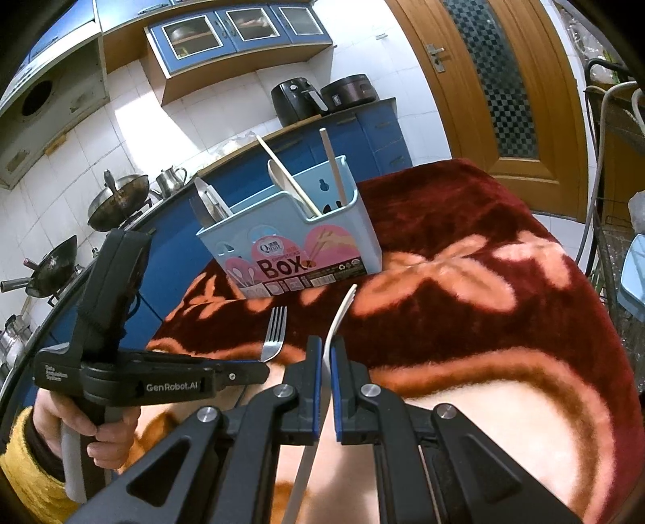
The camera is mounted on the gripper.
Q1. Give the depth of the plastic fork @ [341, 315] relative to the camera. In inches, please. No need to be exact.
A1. 6 in

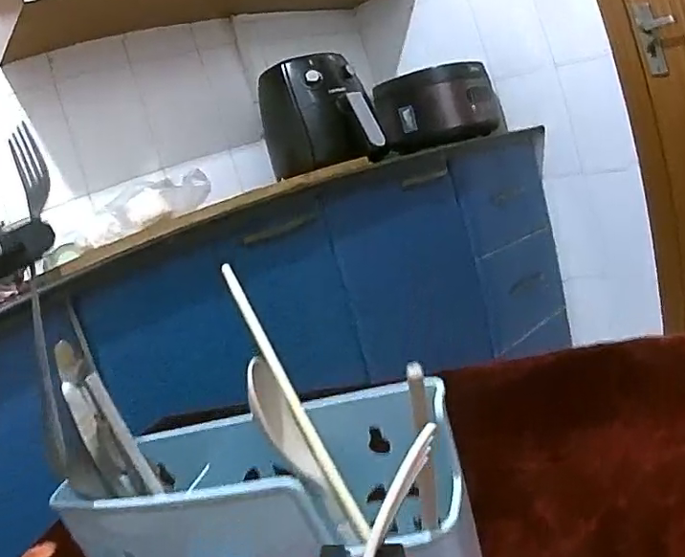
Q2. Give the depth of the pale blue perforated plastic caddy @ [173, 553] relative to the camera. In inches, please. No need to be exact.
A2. 9 in

